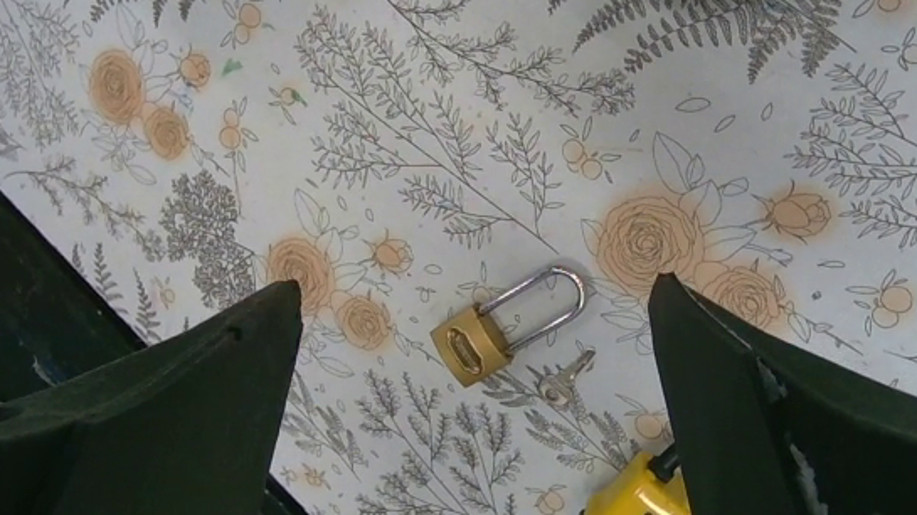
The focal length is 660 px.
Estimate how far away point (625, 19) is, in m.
0.25
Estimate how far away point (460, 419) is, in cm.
31.0
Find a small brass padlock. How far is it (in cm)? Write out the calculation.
Location: (471, 344)
Endpoints: (445, 361), (582, 281)
Apparent size = √((582 - 445)² + (361 - 281)²) = 159 px
Physical size ≈ 7.1 cm
Distance from the camera = focal length × physical size / apparent size = 660 × 7.1 / 159 = 29.5 cm
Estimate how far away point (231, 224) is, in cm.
34.0
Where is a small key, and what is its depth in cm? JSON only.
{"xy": [557, 387], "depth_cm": 28.8}
